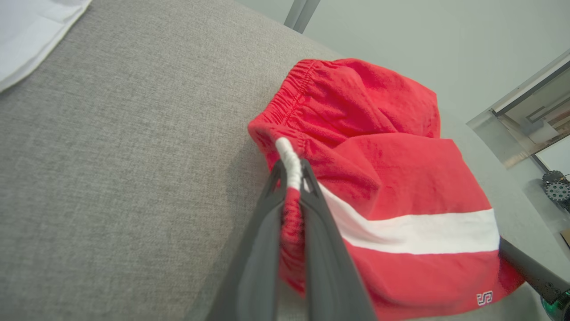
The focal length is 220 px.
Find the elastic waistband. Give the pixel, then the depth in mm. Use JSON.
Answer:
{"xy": [289, 96], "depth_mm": 166}

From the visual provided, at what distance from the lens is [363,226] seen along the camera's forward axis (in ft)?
0.439

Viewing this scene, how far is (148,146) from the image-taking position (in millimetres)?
123

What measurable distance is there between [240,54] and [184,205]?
0.160 m

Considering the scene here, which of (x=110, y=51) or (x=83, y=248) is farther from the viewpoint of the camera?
(x=110, y=51)

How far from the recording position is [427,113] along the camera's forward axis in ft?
0.660

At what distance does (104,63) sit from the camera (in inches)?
5.47

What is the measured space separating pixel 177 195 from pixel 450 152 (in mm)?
222

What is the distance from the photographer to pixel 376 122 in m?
0.170

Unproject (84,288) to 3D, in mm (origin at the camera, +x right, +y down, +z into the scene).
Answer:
(-82, 56, 84)

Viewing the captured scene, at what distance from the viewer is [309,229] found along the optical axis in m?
0.070

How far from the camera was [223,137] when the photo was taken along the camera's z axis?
149mm

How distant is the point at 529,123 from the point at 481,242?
4.689m

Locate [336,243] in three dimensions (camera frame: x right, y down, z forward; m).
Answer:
(0.015, 0.027, 0.065)

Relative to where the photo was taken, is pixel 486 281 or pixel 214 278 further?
pixel 486 281

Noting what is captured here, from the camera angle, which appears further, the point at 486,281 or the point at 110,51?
the point at 486,281

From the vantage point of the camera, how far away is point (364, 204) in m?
0.131

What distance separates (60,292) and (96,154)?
0.206ft
